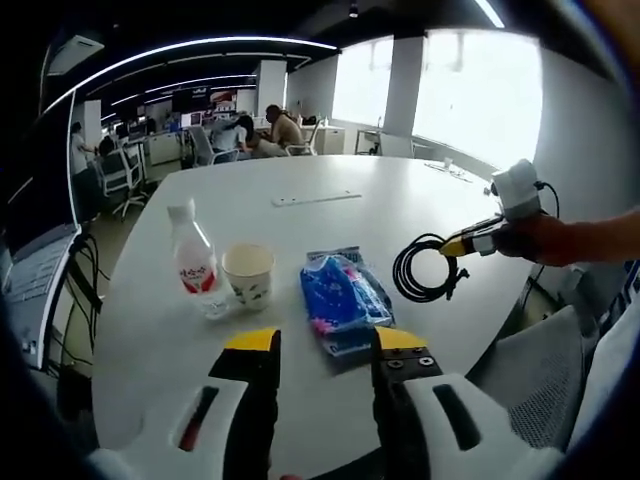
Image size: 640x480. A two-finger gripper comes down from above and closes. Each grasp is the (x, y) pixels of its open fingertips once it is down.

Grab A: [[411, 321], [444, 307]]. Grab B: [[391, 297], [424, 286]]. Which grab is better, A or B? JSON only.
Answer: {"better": "B", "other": "misses"}

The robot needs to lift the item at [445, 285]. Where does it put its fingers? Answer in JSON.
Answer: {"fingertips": [[393, 256], [417, 267]]}

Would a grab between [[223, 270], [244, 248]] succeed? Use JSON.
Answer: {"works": false, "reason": "slips"}

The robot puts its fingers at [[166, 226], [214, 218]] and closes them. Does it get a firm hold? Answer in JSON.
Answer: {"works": true}

